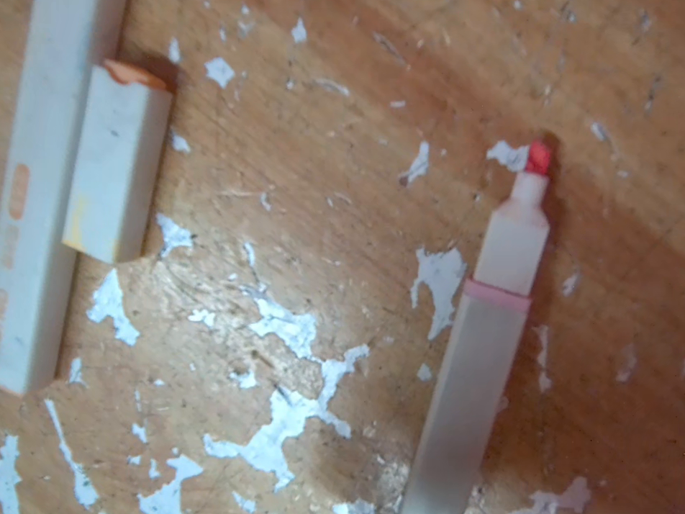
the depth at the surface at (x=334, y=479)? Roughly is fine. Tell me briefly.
In this image, the depth of the surface at (x=334, y=479) is roughly 12 centimeters.

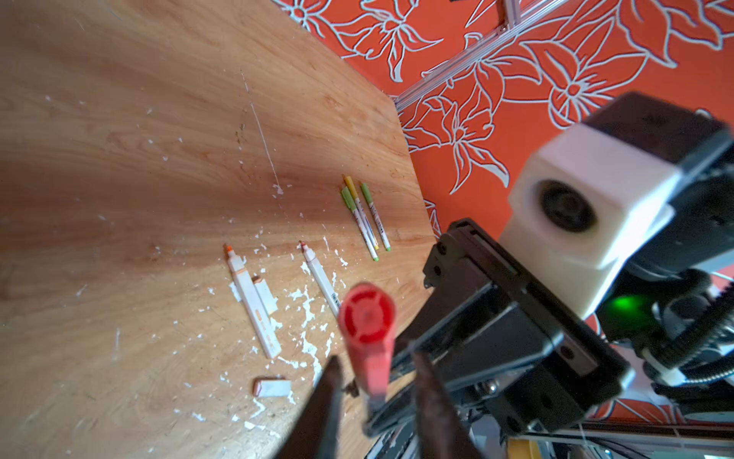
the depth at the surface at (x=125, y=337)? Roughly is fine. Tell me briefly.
In this image, the depth of the surface at (x=125, y=337) is roughly 19 centimeters.

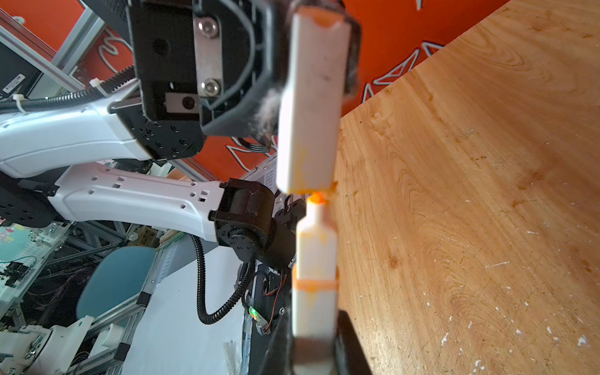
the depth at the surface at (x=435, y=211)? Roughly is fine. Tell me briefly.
In this image, the depth of the surface at (x=435, y=211) is roughly 31 centimeters.

